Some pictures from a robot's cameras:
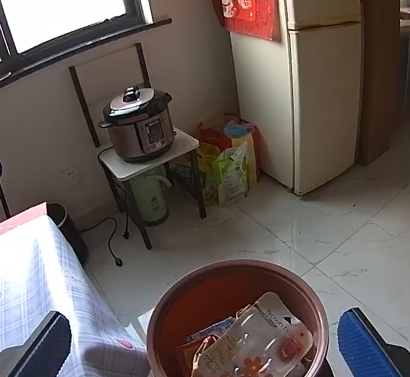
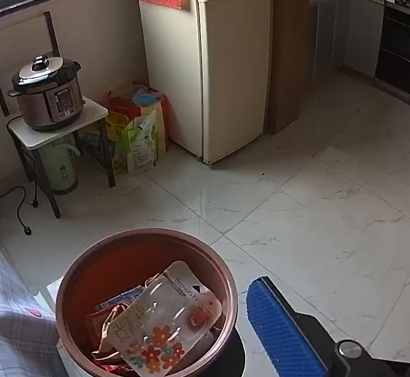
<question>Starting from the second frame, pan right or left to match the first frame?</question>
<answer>Left.</answer>
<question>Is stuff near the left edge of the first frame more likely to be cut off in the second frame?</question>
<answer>Yes.</answer>
